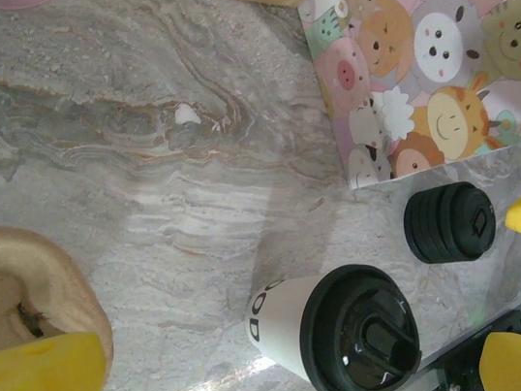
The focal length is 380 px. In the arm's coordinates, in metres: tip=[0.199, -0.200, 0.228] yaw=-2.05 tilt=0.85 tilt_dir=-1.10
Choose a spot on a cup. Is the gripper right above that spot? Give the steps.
Cup: pixel (345, 331)
Where the gripper would land: (125, 312)
Offset right in the picture ≈ 0.101 m
Offset up in the picture ≈ -0.007 m
Picture right, in the arm's axes = (cos(yaw), sin(yaw)) = (cos(-2.05), sin(-2.05)) = (-0.461, -0.887)
Picture up, in the arm's axes = (-sin(yaw), cos(yaw)) = (0.887, -0.461)
Move = offset right · picture right + offset up · picture up = 0.101 · (-0.461, -0.887) + (-0.007) · (0.887, -0.461) = (-0.053, -0.086) m
Target = tip + move = (0.199, -0.200) + (-0.053, -0.086) = (0.146, -0.286) m
Distance to move = √((-0.053)² + (-0.086)²) = 0.101 m
Lined up (within 0.02 m)? 0.101 ≥ 0.02, so no
